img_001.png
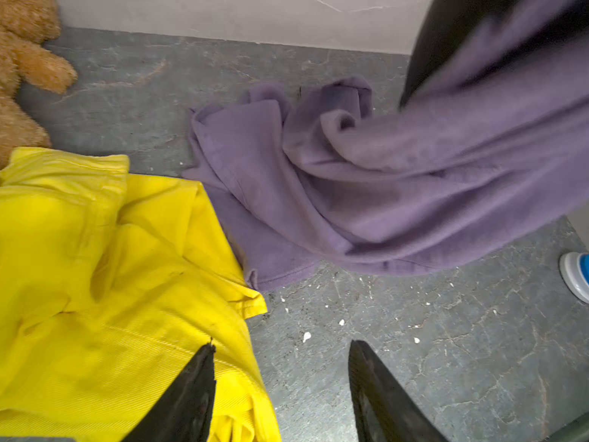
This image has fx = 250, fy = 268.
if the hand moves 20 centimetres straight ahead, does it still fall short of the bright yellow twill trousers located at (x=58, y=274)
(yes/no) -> No
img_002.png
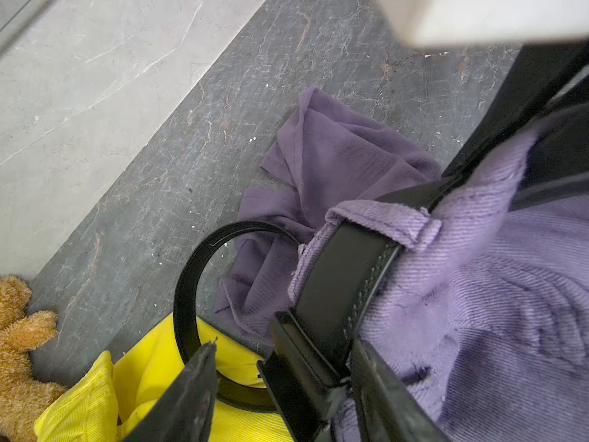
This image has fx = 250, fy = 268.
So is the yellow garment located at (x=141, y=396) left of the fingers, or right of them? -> It's left for the yellow garment located at (x=141, y=396).
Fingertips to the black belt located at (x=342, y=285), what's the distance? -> 3.4 centimetres, roughly.
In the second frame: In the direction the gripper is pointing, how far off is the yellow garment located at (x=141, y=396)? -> 11.7 centimetres forward.
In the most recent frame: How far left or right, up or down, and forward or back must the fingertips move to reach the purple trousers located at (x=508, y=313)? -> 9.4 centimetres to the right, 0.6 centimetres up and 1.5 centimetres forward, relative to the hand.
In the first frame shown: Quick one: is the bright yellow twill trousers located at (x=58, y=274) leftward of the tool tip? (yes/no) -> Yes
